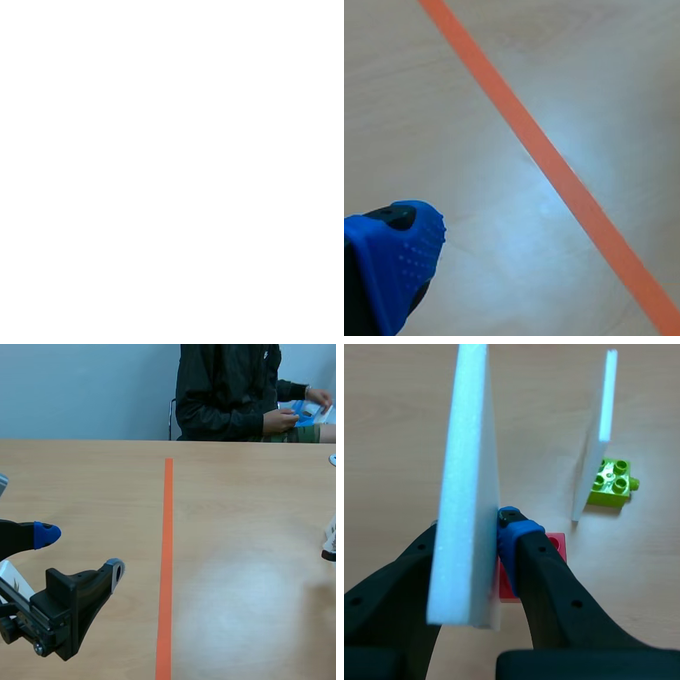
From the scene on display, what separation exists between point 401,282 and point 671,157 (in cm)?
28.7

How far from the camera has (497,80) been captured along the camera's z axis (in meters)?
0.384

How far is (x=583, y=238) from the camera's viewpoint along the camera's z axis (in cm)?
30.4

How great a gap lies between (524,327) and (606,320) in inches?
1.95

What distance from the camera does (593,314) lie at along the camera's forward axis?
10.82 inches

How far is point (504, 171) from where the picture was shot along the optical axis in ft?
1.097

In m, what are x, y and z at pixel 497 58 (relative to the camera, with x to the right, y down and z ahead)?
(-0.010, -0.091, 0.400)

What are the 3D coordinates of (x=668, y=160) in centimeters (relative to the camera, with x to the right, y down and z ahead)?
(12.0, -0.7, 34.3)

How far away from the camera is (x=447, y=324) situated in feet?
0.892

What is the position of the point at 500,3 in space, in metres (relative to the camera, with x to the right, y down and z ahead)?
(-0.009, -0.149, 0.439)

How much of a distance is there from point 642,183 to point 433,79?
0.182 m

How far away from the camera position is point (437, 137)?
350mm

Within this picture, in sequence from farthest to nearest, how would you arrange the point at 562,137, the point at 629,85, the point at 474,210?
the point at 629,85
the point at 562,137
the point at 474,210

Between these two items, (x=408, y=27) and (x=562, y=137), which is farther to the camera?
(x=408, y=27)

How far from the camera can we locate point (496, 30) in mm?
419

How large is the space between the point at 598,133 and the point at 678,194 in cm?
7.7

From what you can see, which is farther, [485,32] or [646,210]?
[485,32]

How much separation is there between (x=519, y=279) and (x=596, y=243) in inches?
2.23

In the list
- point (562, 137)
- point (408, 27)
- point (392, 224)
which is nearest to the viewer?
point (392, 224)

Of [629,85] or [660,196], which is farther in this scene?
[629,85]

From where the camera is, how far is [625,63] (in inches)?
15.86

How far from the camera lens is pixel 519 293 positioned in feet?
0.928

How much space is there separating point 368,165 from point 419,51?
0.116 metres
